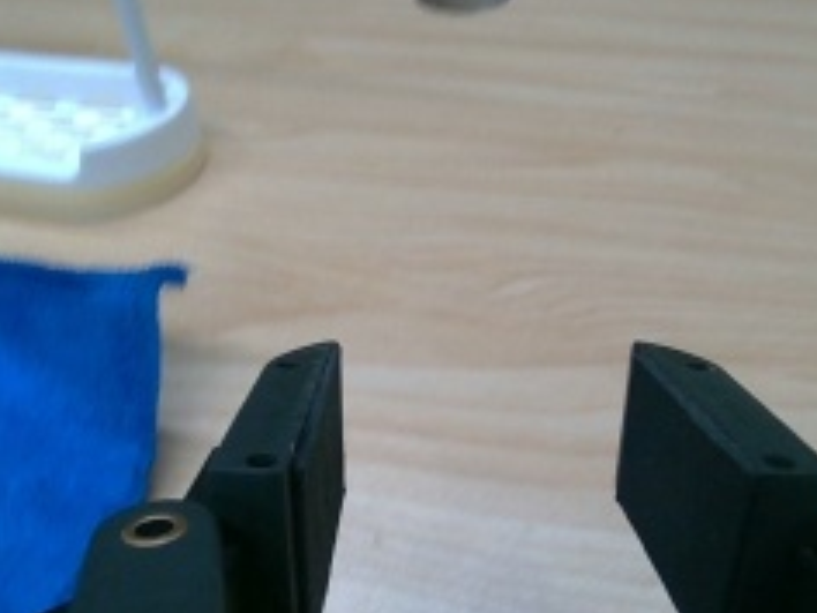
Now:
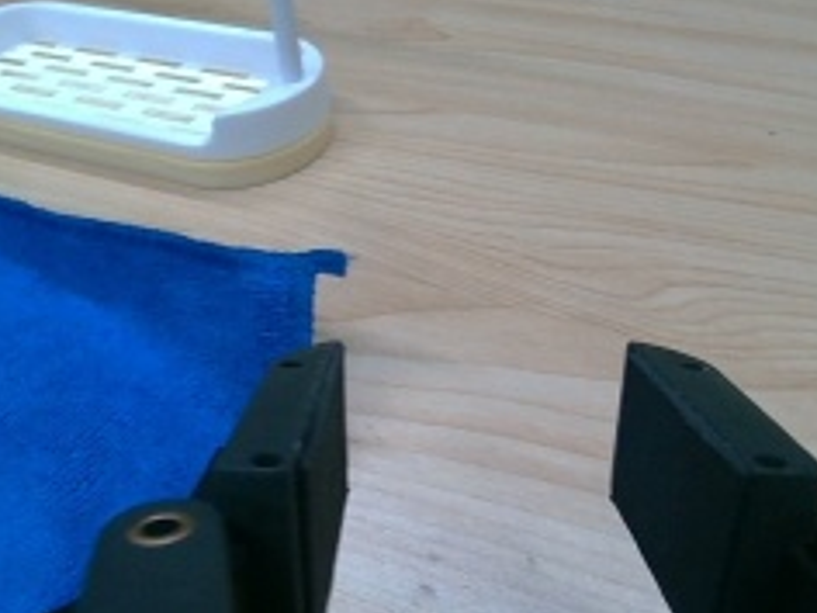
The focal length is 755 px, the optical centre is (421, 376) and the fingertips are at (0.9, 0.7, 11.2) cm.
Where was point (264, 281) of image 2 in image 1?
[112, 300]
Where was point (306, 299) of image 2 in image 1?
[151, 314]
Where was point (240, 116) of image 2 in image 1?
[107, 147]
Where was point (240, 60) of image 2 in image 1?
[111, 96]
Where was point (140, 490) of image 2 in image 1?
[8, 510]
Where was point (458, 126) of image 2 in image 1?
[327, 144]
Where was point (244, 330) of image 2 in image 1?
[100, 349]
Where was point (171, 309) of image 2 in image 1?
[36, 335]
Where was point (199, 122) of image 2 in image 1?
[69, 157]
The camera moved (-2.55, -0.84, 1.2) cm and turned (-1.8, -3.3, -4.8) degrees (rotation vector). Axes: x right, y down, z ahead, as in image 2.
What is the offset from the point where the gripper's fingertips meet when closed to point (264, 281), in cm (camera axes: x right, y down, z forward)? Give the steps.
In image 1: (112, 300)
Lens distortion: small
With the camera's turn undone = (112, 300) rotated by (1.8, 3.3, 4.8) degrees = (169, 254)
Shift in x = 169 − 264 = -95 px
Pixels from centre = 169 − 421 = -252 px
Depth = (focal length × move right − pixels from centre × move ahead) ÷ shift = (755 × (-2.55) − (-252) × 1.2) ÷ (-95) = (-1925.25 − (-302.4)) ÷ (-95) = -1622.85 ÷ (-95) = 17.1 cm
Right of the camera = (x − centre x) × depth ÷ focal length = (264 − 421) × 17.1 ÷ 755 = -3.6 cm
Down from the camera = (y − centre y) × depth ÷ focal length = (281 − 376) × 17.1 ÷ 755 = -2.2 cm
Offset = (right, down, depth) − fingertips = (-3.6, -2.2, 17.1) − (0.9, 0.7, 11.2) = (-4.5, -2.9, 5.9) cm
Between the fingers? no
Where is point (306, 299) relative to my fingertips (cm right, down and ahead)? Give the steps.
In image 1: (151, 314)
Lens distortion: small
With the camera's turn undone = (151, 314) rotated by (1.8, 3.3, 4.8) degrees = (205, 271)
Shift in x = 205 − 306 = -101 px
Pixels from centre = 205 − 421 = -216 px
Depth = (focal length × move right − pixels from centre × move ahead) ÷ shift = (755 × (-2.55) − (-216) × 1.2) ÷ (-101) = (-1925.25 − (-259.2)) ÷ (-101) = -1666.05 ÷ (-101) = 16.5 cm
Right of the camera = (x − centre x) × depth ÷ focal length = (306 − 421) × 16.5 ÷ 755 = -2.5 cm
Down from the camera = (y − centre y) × depth ÷ focal length = (299 − 376) × 16.5 ÷ 755 = -1.7 cm
Offset = (right, down, depth) − fingertips = (-2.5, -1.7, 16.5) − (0.9, 0.7, 11.2) = (-3.4, -2.4, 5.3) cm
Between the fingers? no
